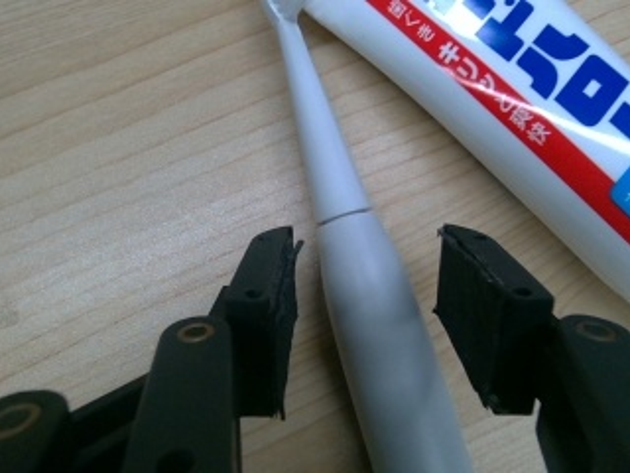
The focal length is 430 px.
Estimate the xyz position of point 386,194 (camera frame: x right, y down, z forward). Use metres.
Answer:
(0.022, -0.013, 0.129)

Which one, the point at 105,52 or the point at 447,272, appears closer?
the point at 447,272

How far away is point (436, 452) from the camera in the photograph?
0.086 metres

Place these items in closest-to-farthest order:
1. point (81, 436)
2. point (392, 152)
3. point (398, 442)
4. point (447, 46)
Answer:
point (81, 436) < point (398, 442) < point (447, 46) < point (392, 152)

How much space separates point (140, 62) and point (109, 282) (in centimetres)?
6.6

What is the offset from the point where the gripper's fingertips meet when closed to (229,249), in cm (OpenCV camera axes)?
(-3.7, -0.4, 1.2)

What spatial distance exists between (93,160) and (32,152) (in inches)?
0.69

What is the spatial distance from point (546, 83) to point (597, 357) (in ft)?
0.239

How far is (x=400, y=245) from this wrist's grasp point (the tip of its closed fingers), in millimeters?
21

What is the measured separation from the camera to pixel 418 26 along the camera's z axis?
0.113 metres

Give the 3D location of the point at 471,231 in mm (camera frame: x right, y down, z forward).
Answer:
(34, -1, 92)

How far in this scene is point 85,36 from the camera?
129 mm

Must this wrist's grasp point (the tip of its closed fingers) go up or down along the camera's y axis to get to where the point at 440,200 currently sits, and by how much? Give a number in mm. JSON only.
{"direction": "up", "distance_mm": 19}

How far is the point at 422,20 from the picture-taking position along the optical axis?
0.113 m

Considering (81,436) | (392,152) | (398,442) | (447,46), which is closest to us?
(81,436)

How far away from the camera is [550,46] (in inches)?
4.20

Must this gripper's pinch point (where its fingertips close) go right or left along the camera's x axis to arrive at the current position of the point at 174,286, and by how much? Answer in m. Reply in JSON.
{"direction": "left", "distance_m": 0.052}

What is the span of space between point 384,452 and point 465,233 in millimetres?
55

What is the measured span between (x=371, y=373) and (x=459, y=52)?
8.5cm

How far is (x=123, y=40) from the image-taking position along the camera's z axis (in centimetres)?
13.0

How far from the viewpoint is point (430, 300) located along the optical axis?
12.7 cm

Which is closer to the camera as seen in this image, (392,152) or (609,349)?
(609,349)

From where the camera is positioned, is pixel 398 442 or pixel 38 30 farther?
pixel 38 30

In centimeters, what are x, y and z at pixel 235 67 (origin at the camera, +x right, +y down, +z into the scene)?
(-2.4, -5.1, 13.1)

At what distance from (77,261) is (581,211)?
0.449ft

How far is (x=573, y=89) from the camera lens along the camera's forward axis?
10.3 centimetres

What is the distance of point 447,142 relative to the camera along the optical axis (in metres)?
0.132
